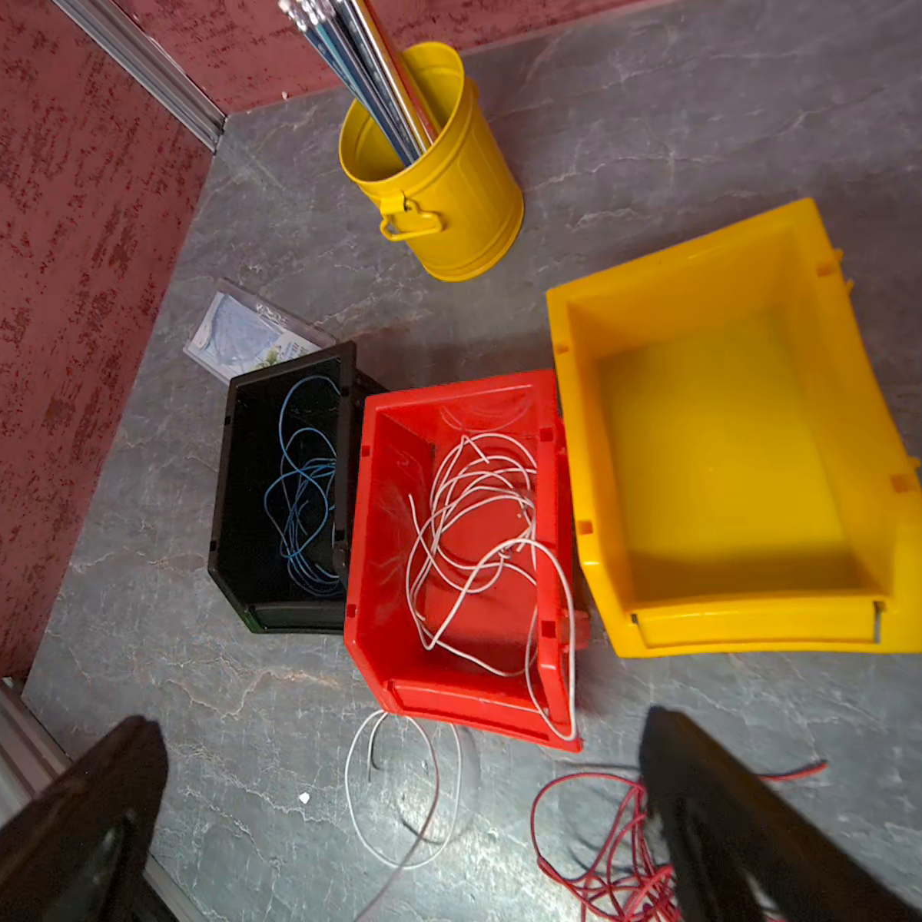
Input: How far is the yellow bin at (x=743, y=629) in front of your fingers, counting only the gripper's forward direction in cm? A rough figure will do. Number only.
Output: 12
Input: Would the hand remain short of the round yellow metal pail at (x=449, y=207) following a 60 centimeters forward move along its axis?
Output: no
Input: What is the lateral distance, with direction, from the gripper tips to the yellow bin at (x=743, y=629) in cm? A rough figure will do.
Output: right 16
